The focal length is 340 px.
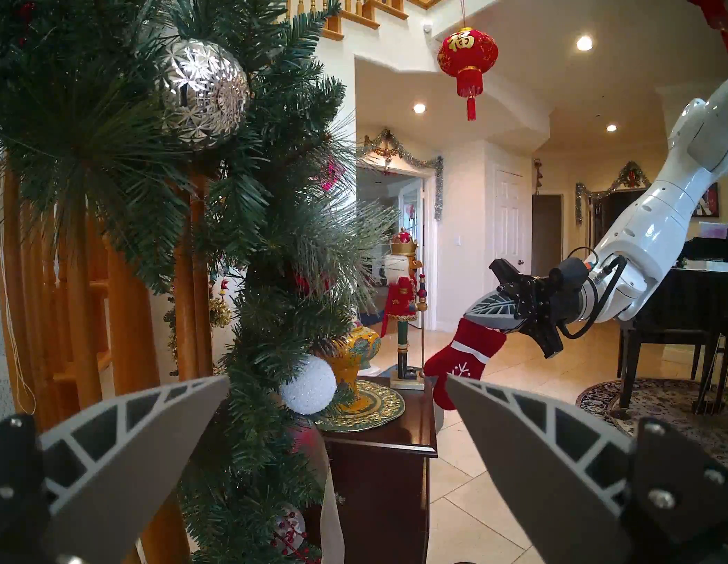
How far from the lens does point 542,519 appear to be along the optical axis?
6.7 centimetres

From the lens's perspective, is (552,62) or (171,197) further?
(552,62)

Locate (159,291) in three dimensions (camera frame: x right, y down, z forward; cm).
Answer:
(-15.9, 0.7, 24.5)

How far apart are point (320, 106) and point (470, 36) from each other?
2.35 m

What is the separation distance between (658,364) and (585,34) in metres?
2.84

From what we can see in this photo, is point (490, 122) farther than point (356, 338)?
Yes

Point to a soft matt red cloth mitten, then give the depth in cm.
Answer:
(462, 359), 42.5 cm

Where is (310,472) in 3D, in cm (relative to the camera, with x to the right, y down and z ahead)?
(-6.3, 23.2, 38.9)

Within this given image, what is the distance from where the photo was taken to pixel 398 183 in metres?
4.64

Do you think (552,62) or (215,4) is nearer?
(215,4)

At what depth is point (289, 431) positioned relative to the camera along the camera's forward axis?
400mm

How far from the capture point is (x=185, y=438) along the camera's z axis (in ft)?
0.28

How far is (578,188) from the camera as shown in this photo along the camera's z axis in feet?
15.51

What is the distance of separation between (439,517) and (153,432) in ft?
4.83

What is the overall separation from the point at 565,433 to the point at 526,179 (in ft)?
15.88

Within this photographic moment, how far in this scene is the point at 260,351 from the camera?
12.88 inches

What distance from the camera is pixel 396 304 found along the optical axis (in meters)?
0.79

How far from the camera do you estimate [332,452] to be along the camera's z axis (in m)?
0.57
